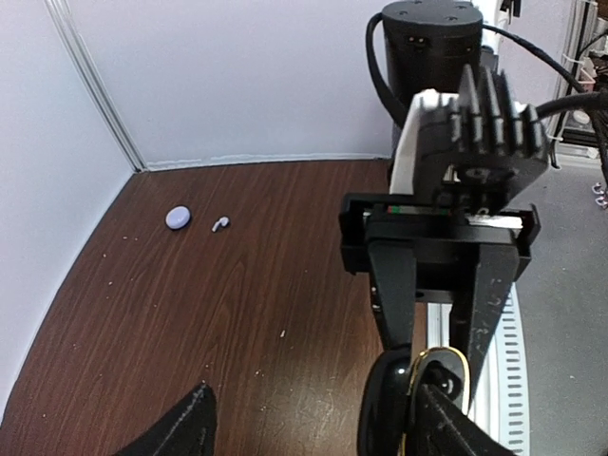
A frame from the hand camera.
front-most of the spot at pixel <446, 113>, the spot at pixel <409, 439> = the spot at pixel <446, 113>
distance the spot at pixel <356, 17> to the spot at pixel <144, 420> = 69 centimetres
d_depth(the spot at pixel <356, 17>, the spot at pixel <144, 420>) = 10 centimetres
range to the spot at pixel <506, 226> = 13 centimetres
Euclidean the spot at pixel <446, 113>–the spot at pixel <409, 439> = 10 centimetres
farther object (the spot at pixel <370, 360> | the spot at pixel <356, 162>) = the spot at pixel <356, 162>
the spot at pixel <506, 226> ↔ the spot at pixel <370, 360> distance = 28 centimetres
